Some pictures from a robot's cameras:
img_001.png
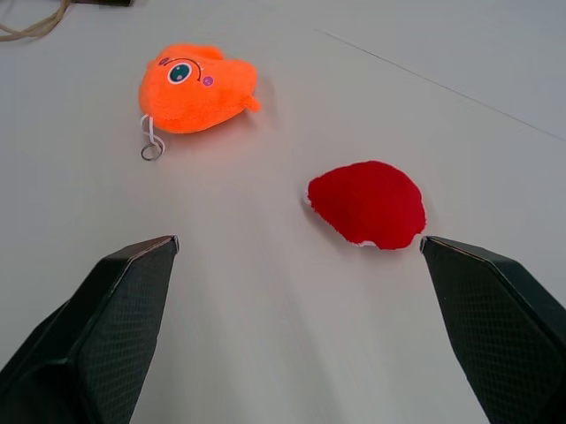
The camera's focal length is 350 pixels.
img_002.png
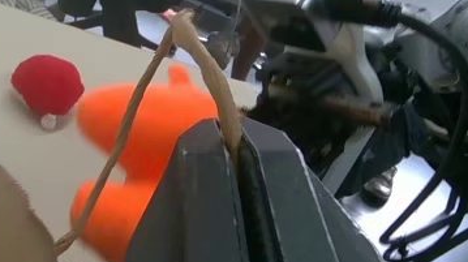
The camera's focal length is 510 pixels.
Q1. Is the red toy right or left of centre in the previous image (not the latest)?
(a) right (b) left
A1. (a)

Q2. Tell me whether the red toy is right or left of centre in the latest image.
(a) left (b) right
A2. (a)

